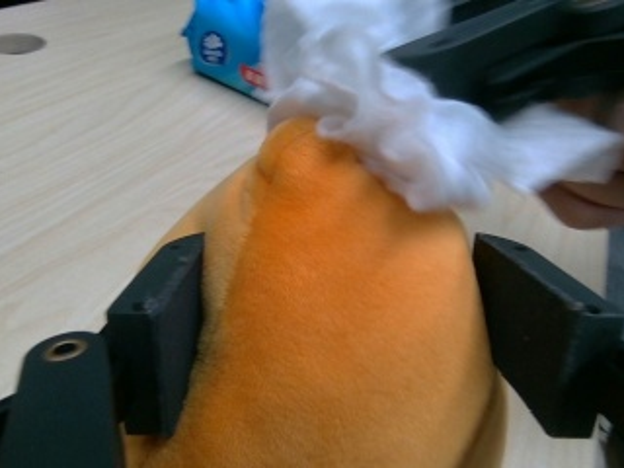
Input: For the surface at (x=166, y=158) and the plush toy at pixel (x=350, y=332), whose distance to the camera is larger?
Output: surface at (x=166, y=158)
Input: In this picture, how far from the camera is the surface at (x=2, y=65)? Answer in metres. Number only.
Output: 0.353
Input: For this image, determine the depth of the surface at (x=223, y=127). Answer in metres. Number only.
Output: 0.329
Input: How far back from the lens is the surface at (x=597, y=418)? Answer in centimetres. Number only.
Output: 7.2
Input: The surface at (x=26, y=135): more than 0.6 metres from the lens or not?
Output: No
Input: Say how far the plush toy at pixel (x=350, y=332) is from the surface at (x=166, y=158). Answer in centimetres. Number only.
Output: 25.1
